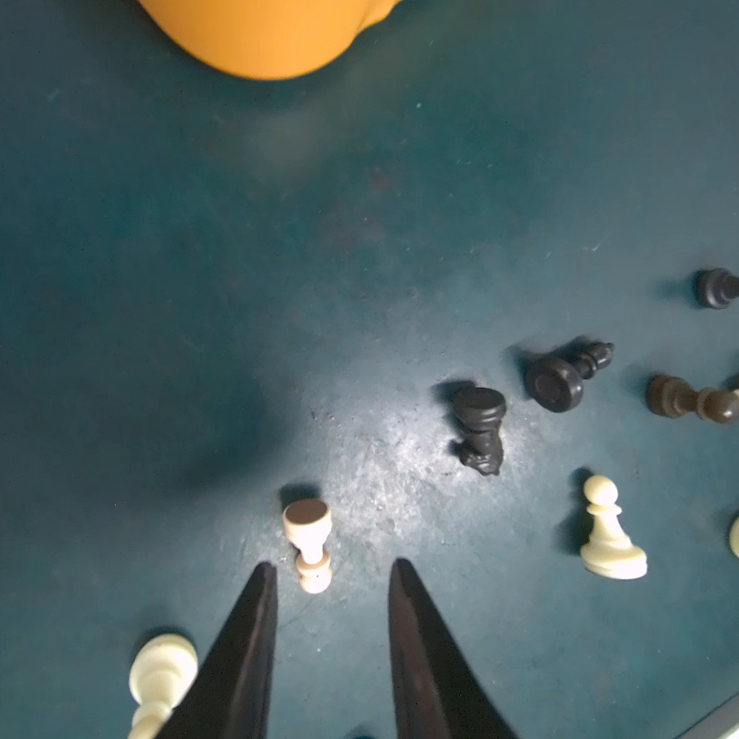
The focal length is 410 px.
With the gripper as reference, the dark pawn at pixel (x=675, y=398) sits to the right.
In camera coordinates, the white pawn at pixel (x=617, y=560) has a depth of 151 mm.
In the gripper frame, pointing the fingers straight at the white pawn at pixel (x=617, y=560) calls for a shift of 105 mm right and 41 mm down.
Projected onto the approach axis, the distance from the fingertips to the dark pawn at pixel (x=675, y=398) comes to 74 mm.
